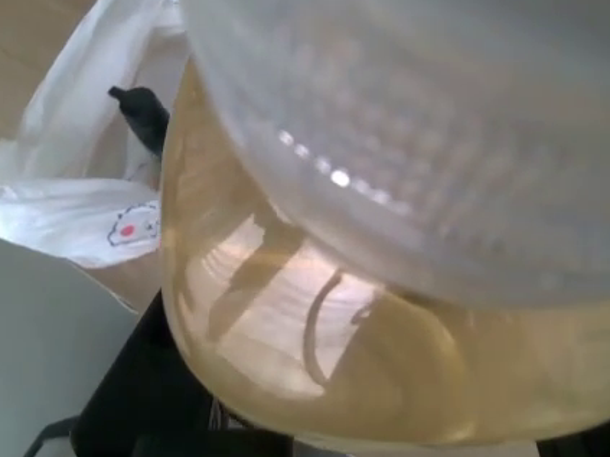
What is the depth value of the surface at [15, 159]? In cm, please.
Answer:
It's 47.5 centimeters away.
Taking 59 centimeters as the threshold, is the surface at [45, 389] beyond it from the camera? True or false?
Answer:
true
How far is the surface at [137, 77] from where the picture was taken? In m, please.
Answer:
0.551 meters or so.
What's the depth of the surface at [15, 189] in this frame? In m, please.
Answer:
Its depth is about 0.413 meters.
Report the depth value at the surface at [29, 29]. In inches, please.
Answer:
Close to 24.9 inches.
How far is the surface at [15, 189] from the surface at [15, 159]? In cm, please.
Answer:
~8.1 centimeters
